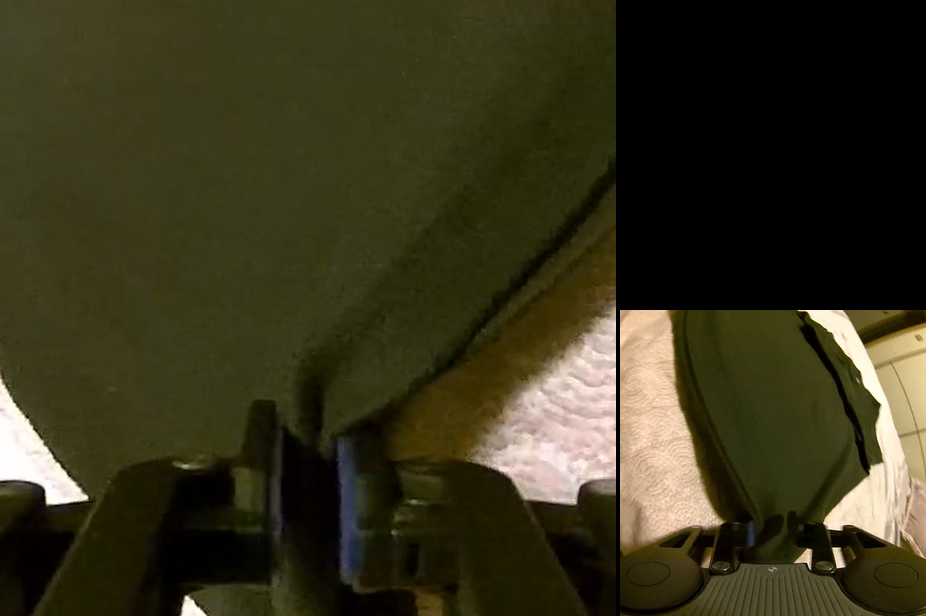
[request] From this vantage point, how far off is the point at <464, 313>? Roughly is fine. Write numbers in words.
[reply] Seven inches.
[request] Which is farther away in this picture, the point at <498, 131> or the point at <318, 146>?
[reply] The point at <318, 146>.
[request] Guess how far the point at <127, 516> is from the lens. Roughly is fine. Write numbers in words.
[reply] Four inches.
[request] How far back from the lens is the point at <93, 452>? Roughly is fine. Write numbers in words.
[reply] Nine inches.
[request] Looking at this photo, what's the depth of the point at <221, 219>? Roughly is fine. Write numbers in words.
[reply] Nine inches.
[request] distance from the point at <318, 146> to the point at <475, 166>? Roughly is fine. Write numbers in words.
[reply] Two inches.
